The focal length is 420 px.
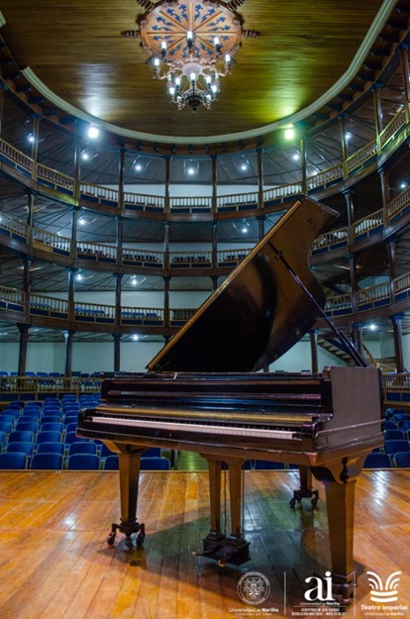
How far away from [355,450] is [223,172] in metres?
20.7

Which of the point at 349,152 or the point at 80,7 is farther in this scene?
the point at 349,152

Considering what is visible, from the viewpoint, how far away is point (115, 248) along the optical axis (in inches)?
701

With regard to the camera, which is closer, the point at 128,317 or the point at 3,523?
the point at 3,523

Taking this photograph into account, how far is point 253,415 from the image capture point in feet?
7.60

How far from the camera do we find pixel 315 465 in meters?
2.04

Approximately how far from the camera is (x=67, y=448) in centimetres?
596

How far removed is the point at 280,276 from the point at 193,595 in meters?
2.18

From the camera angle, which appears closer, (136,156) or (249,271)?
(249,271)

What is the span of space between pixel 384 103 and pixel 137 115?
9.37 m

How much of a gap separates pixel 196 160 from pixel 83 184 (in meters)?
6.14

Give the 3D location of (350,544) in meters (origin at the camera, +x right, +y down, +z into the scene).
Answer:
(0.75, 1.21, 2.18)

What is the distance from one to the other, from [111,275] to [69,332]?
15.4 feet

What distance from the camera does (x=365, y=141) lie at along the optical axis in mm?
17688

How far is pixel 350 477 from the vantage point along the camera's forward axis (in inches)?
86.3

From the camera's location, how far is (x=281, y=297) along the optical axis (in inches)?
133

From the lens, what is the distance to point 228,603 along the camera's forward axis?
2.14 metres

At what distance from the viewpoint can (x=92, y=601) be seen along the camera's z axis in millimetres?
2156

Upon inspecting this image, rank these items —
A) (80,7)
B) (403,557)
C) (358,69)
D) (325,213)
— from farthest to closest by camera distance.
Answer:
1. (358,69)
2. (80,7)
3. (325,213)
4. (403,557)

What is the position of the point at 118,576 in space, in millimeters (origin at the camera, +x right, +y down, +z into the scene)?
(-500, 1542, 2432)

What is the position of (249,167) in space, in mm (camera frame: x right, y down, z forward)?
(2170, -6974, 20766)

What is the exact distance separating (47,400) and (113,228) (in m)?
10.8

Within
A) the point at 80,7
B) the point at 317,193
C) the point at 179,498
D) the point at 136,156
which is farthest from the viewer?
the point at 136,156
